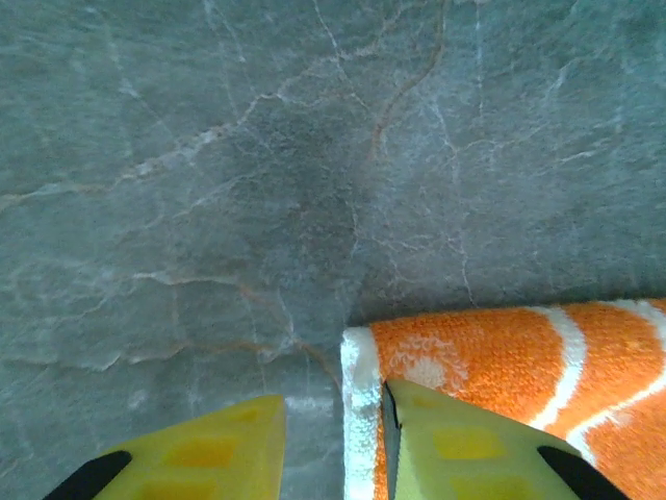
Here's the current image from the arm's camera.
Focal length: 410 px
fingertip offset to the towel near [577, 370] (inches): 2.3 right; 0.2 up; 0.3 forward
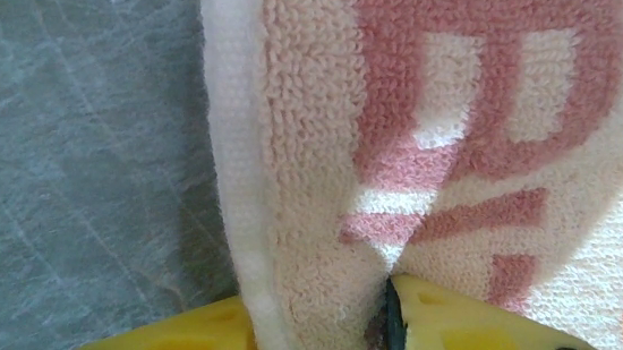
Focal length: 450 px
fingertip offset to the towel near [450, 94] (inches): 0.9 right; 1.7 up; 0.3 forward
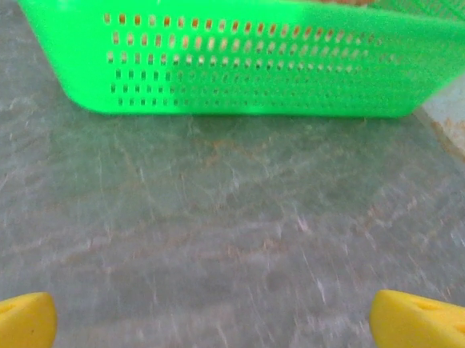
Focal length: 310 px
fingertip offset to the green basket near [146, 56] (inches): 1.4 left; 2.5 up; 4.6 forward
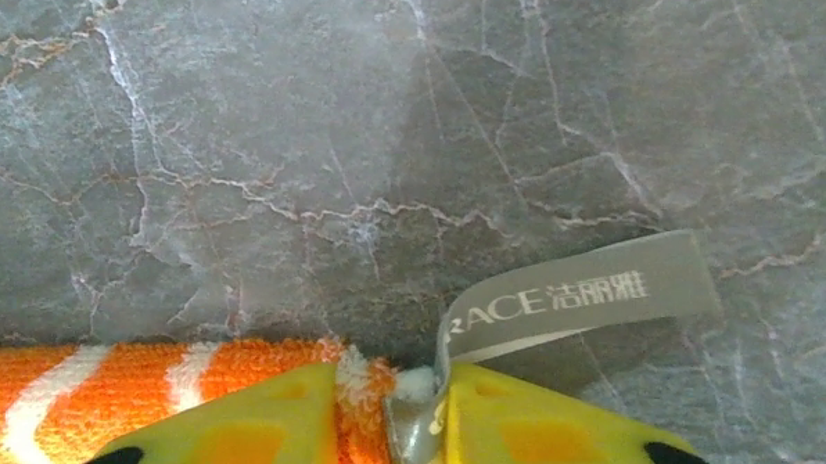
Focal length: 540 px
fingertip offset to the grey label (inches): 1.6 right; 1.0 up; 0.1 back
